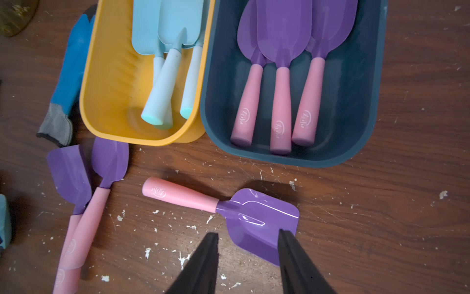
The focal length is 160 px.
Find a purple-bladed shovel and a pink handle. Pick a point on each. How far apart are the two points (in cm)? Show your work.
Purple-bladed shovel: at (333, 13), depth ≈ 20.2 cm
Pink handle: at (162, 190), depth ≈ 22.0 cm
Gap across the image ≈ 30.1 cm
Depth gap = 22.0 - 20.2 = 1.8 cm
Straight-line distance = √(gap across the image² + depth gap²) = √(30.1² + 1.8²) = 30.2 cm
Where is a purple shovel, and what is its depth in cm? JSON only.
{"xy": [255, 213], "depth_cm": 20.7}
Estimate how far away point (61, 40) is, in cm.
34.2
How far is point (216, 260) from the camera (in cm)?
9.3
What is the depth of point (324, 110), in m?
0.213
